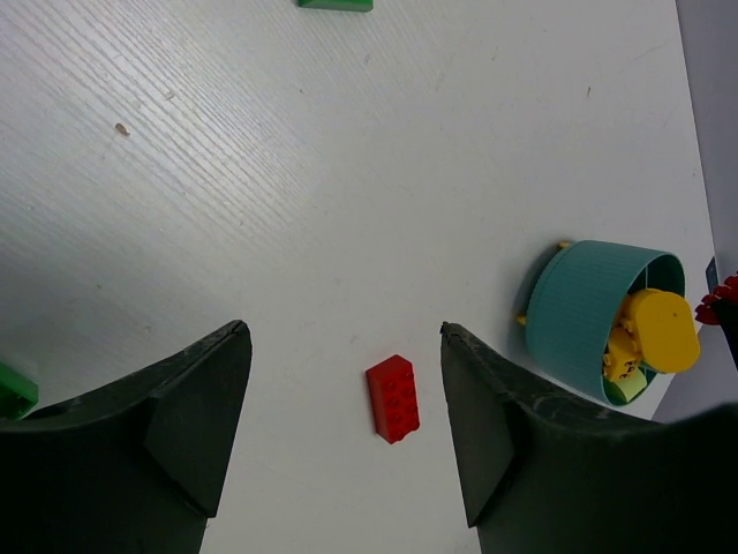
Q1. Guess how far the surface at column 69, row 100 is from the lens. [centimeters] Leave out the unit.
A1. 20.5

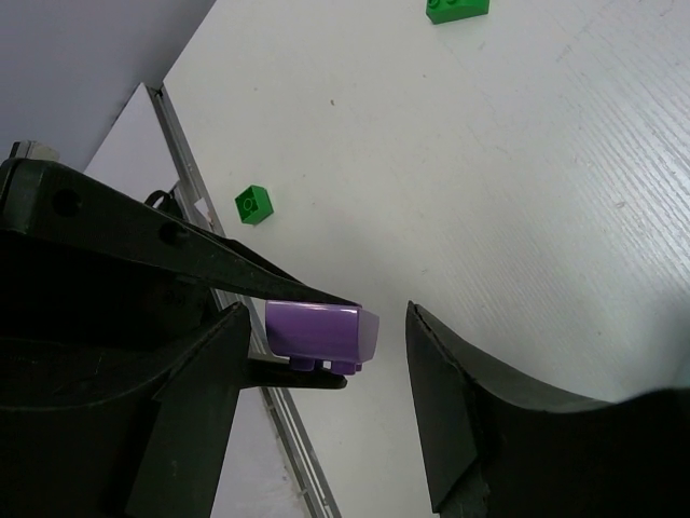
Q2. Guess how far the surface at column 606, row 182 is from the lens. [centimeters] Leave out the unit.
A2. 29.2

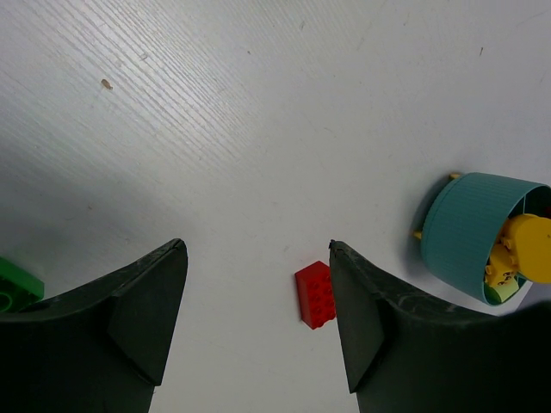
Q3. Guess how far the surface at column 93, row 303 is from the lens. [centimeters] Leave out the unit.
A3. 7.8

